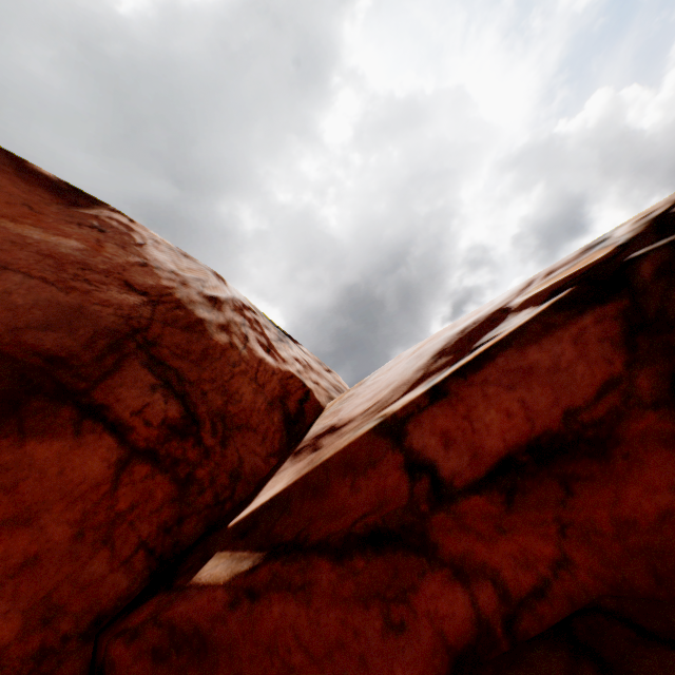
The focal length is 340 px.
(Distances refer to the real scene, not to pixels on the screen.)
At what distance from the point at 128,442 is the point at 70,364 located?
4.18ft

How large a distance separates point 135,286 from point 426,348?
5378 millimetres

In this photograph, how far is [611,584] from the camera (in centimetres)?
245

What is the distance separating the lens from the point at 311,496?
4129 mm

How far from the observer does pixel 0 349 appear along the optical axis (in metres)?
4.23

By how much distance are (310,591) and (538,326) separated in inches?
143

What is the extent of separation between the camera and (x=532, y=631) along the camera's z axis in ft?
8.11

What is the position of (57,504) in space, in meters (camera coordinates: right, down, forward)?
(-3.27, 1.96, 3.95)

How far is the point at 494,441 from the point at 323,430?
3471 mm

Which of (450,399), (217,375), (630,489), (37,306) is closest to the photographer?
(630,489)

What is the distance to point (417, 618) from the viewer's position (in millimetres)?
2844

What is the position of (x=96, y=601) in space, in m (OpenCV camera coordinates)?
(-2.90, 3.18, 4.06)

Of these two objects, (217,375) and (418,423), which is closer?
(418,423)

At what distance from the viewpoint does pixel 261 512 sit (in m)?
4.39

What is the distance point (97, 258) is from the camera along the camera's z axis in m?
5.97

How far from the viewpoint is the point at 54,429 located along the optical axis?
4.09m

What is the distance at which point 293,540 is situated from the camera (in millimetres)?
3684

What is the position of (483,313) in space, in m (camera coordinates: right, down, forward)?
(2.51, -0.41, 5.80)

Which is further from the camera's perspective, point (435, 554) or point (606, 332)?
point (606, 332)

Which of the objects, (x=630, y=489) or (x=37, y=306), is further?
(x=37, y=306)

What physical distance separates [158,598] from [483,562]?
3.53 meters

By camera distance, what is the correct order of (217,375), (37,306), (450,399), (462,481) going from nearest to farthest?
(462,481) → (450,399) → (37,306) → (217,375)

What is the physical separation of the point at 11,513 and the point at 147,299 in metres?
3.34
